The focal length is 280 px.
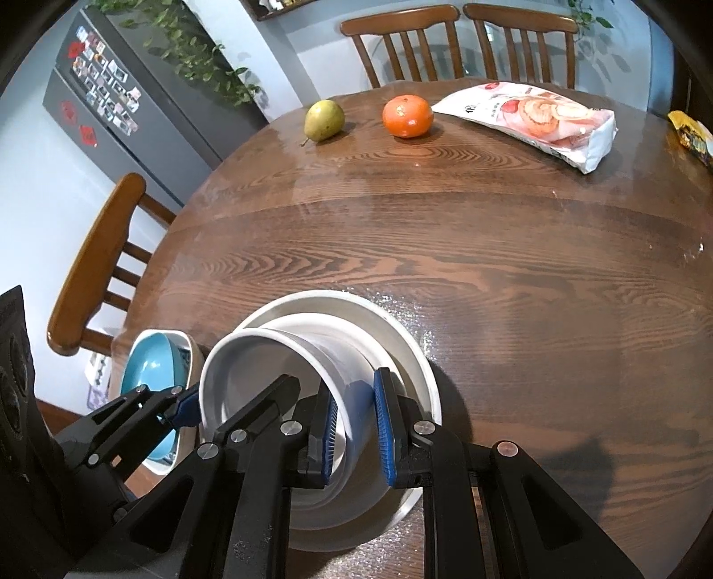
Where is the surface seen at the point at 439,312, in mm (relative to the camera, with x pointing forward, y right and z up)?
(184, 59, -4)

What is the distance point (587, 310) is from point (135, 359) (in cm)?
44.4

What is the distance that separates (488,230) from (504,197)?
0.147 ft

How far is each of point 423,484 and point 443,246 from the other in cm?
17.8

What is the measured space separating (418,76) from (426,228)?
3.235ft

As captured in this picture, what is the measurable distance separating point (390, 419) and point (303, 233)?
0.731 ft

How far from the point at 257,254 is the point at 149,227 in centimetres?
174.5

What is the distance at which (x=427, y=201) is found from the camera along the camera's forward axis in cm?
23.2

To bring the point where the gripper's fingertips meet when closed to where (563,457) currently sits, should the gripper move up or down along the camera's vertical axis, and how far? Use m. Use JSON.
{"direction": "down", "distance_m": 0.056}

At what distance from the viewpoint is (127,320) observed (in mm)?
352

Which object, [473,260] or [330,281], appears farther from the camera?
[330,281]

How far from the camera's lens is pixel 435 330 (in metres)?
0.180

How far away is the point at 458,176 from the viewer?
0.235 m

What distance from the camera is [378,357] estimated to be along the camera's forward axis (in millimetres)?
136

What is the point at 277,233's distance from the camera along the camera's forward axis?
0.928 ft

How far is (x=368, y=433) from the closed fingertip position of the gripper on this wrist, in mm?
28

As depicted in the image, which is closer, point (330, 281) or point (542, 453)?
point (542, 453)

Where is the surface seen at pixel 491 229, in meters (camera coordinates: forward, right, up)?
(0.198, 0.111, 0.062)

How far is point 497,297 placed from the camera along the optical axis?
6.83 inches

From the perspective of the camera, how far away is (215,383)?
122mm

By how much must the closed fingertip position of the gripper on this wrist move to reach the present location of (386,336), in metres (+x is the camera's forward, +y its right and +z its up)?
(0.017, 0.016, 0.020)

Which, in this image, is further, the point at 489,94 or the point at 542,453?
the point at 489,94

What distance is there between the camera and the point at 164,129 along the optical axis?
73.6 centimetres

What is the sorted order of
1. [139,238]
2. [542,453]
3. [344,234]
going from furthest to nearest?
1. [139,238]
2. [344,234]
3. [542,453]

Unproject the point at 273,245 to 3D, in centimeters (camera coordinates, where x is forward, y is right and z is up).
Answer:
(27.6, -8.5, 6.4)

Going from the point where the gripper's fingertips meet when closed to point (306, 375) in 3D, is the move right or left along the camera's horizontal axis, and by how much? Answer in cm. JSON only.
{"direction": "left", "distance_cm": 2.7}

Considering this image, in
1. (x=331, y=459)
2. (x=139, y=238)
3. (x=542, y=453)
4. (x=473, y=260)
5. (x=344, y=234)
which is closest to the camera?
(x=331, y=459)
